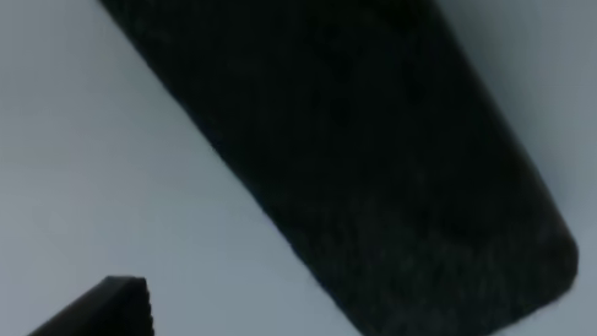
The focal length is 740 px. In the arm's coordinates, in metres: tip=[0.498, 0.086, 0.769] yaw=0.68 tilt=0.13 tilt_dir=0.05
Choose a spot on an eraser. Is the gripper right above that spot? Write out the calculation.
Eraser: pixel (335, 85)
Spot straight below the gripper: (391, 200)
Error right in the image ~ -0.010 m
Error up in the image ~ 0.025 m
Image right, in the arm's axes = (cos(yaw), sin(yaw)) = (cos(0.68), sin(0.68)) = (0.778, 0.629)
Image up, in the arm's axes = (-sin(yaw), cos(yaw)) = (-0.629, 0.778)
Move = error right * image right + error up * image up = -0.010 * (0.778, 0.629) + 0.025 * (-0.629, 0.778) = (-0.024, 0.013) m
New position = tip + move = (0.498, 0.086) + (-0.024, 0.013) = (0.474, 0.099) m
Length of the move = sqrt((-0.024)**2 + 0.013**2) = 0.027 m
Lined up (within 0.02 m)? 0.027 >= 0.02, so no
